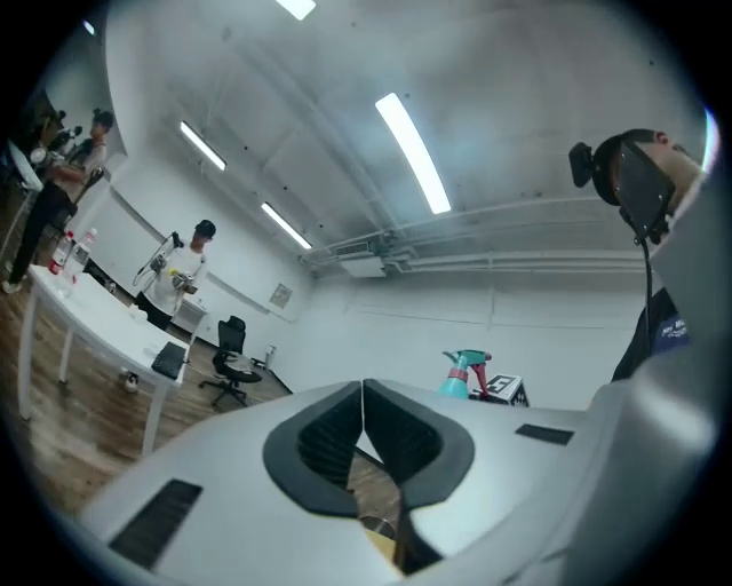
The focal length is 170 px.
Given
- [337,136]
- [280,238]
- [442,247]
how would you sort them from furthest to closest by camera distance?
[280,238] → [442,247] → [337,136]

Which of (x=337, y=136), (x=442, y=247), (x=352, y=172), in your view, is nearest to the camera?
(x=337, y=136)

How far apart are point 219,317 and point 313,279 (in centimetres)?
315.0

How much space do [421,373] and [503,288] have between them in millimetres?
1874

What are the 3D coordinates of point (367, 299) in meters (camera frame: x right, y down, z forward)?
(0.021, 0.222, 3.942)

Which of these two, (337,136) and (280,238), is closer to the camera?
(337,136)

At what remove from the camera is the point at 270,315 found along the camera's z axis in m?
4.771

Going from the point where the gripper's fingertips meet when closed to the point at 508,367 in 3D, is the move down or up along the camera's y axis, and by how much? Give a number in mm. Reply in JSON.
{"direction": "down", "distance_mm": 969}

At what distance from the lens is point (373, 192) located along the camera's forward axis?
2884 mm

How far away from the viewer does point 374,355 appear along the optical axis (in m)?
3.019

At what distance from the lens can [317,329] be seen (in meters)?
4.363

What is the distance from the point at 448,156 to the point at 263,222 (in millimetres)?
4686

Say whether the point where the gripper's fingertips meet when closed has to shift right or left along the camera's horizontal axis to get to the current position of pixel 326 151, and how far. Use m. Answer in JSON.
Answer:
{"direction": "left", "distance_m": 0.629}

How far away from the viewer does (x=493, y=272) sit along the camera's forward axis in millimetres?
2577

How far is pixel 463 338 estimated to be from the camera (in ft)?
7.664

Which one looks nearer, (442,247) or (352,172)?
(352,172)

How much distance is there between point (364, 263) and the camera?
3.662 meters

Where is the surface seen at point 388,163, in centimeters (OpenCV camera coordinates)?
(34.0, -200.5, 236.3)

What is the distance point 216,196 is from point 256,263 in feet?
7.274

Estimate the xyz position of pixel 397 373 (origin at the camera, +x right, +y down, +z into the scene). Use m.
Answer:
(0.495, 1.360, 2.602)

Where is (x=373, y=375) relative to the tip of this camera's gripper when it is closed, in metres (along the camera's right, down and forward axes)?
(0.107, 1.444, 2.690)

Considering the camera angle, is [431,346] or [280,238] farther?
[280,238]

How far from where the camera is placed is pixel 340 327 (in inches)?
153.94

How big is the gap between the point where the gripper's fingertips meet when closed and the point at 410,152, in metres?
1.980

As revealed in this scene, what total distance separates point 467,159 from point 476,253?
4.655 ft

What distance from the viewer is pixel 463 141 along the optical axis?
177.2cm

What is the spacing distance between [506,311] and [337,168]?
3.412 m
